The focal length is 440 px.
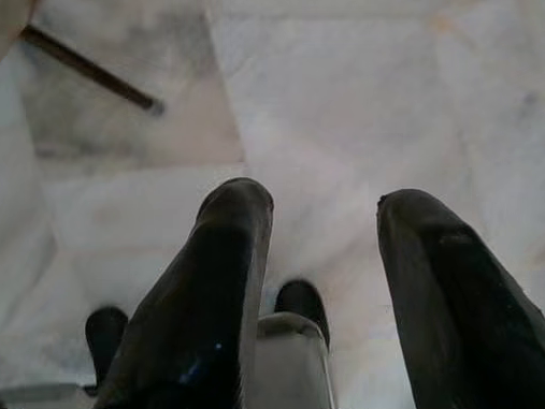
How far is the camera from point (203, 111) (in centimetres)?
66.6

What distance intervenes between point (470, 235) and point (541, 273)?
2.244ft

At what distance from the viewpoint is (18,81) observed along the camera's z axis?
68.7cm

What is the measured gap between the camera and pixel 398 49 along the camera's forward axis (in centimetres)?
64.4

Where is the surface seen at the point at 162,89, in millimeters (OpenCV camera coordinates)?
(-169, -178, 670)

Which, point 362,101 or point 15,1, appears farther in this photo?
point 362,101

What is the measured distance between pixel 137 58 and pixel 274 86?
0.219 meters

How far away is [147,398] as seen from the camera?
71 mm

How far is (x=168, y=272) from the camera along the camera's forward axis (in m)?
0.079

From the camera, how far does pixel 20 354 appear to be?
2.273ft

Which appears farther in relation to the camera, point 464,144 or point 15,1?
point 464,144

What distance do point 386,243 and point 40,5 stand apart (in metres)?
0.469

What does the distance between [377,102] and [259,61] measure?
192 mm

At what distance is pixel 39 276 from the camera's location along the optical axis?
68.9cm

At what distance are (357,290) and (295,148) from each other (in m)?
0.233

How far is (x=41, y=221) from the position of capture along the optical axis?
68.9cm

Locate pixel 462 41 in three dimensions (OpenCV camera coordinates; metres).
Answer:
(0.293, -0.253, 0.638)

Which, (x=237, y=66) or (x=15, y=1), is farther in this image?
(x=237, y=66)

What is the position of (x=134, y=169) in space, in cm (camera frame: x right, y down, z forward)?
(-21.1, -5.5, 67.6)

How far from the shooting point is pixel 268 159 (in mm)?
660

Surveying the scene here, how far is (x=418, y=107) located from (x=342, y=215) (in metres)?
0.202
